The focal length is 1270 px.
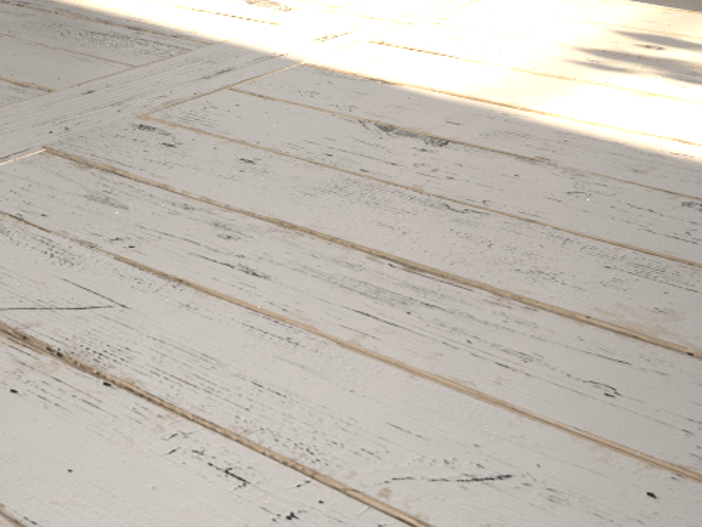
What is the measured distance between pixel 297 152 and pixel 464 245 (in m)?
0.30

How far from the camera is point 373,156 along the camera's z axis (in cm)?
142

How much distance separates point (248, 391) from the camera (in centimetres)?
94

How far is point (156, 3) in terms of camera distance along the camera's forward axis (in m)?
2.11

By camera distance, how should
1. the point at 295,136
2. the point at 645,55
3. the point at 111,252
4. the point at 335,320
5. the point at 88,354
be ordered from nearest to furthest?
the point at 88,354, the point at 335,320, the point at 111,252, the point at 295,136, the point at 645,55

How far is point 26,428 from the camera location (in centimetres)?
88

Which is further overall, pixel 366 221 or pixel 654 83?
pixel 654 83

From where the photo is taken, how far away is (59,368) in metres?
0.96

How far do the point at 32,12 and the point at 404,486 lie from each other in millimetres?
1445

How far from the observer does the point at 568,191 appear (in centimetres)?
133

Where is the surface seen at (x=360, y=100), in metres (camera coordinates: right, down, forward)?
(0.01, -0.21, 1.60)

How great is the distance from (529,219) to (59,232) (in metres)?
0.45

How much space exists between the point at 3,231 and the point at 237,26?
857 millimetres

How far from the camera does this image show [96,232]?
1203 millimetres

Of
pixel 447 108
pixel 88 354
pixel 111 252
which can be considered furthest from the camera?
pixel 447 108

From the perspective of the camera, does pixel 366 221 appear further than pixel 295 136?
No

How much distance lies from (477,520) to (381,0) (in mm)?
1447

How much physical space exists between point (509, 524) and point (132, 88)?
991mm

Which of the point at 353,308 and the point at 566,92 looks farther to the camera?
the point at 566,92

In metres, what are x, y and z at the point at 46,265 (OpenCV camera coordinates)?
(-0.27, 0.00, 1.13)

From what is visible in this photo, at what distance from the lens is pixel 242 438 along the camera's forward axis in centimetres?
88

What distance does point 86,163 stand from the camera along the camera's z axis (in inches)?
54.2

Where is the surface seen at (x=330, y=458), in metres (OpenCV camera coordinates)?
(-0.01, 0.13, 0.86)
